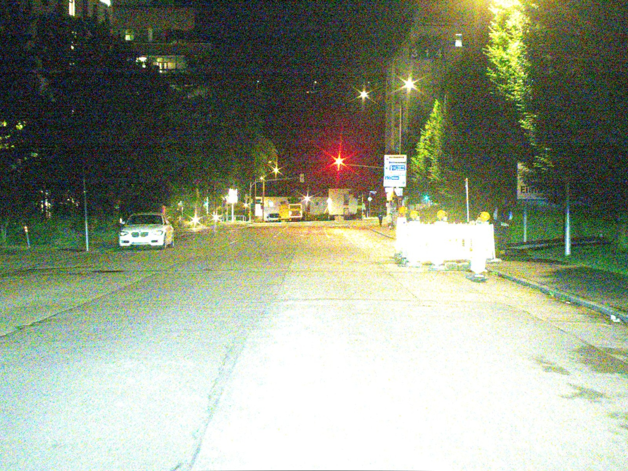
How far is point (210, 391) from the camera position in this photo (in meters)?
10.8

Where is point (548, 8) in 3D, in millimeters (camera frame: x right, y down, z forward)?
(5524, -5302, 31623)

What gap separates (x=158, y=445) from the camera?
8.41 meters

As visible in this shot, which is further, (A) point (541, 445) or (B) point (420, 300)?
(B) point (420, 300)

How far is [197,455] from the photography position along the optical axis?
321 inches

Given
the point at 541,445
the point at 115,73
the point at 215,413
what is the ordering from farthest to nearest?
the point at 115,73 → the point at 215,413 → the point at 541,445

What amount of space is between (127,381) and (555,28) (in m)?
19.8

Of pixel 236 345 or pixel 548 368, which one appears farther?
pixel 236 345

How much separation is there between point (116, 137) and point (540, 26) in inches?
1104

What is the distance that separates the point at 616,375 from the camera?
1245 cm

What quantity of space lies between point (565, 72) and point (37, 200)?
27.0 meters

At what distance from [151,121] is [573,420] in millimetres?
49280

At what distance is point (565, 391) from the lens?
36.8 ft

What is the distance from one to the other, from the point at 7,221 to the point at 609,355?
36.5 meters

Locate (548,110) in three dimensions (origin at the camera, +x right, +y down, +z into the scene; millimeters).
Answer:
(5750, -3053, 33011)

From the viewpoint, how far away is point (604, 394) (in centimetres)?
1118

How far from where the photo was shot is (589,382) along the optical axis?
39.0 feet

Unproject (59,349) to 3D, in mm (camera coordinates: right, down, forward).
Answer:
(-2658, 1180, 14007)

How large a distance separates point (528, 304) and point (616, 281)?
5615 millimetres

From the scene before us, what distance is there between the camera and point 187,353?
44.3 feet

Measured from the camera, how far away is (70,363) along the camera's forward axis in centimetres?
1259

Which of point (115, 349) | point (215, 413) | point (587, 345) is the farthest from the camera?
point (587, 345)

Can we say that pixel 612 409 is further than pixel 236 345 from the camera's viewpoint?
No
